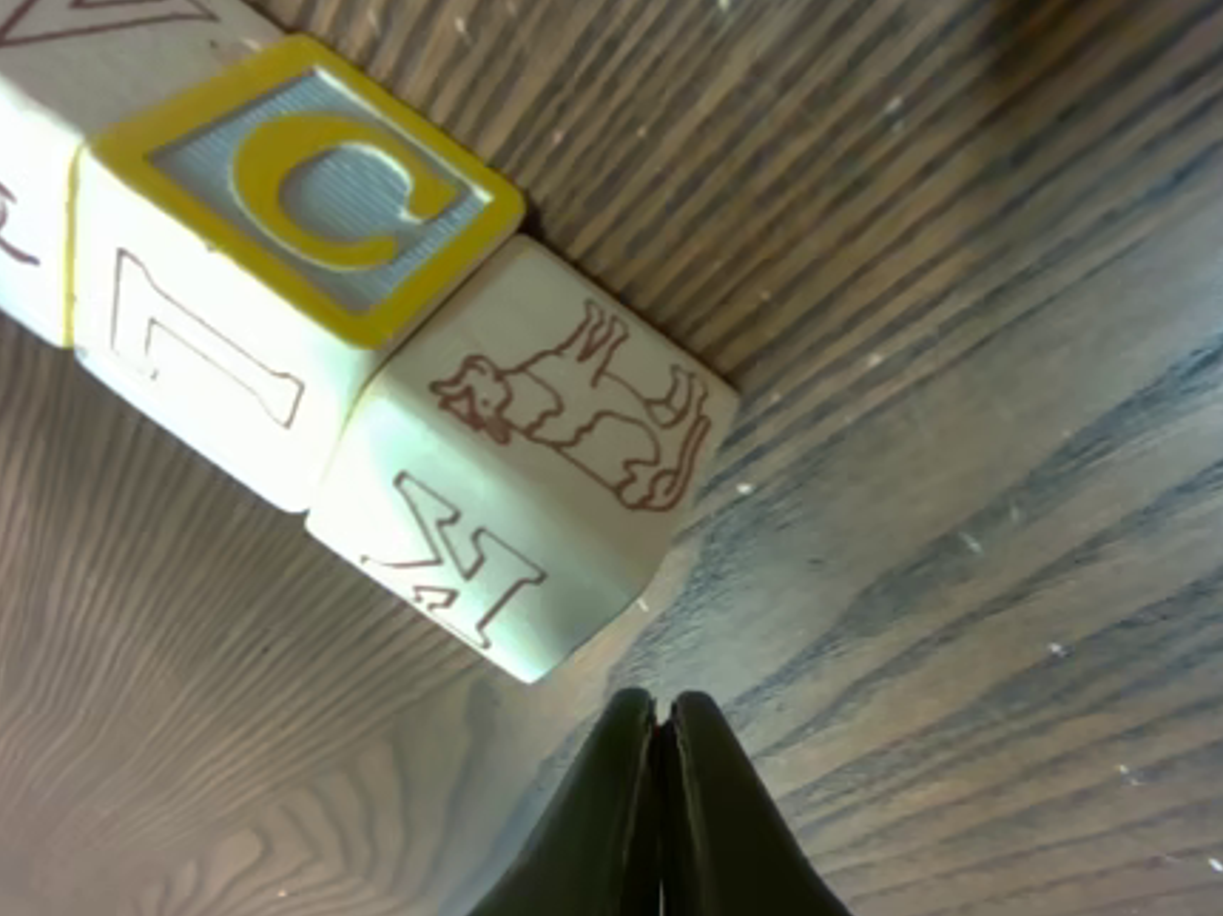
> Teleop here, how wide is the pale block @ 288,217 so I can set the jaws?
3.0 centimeters
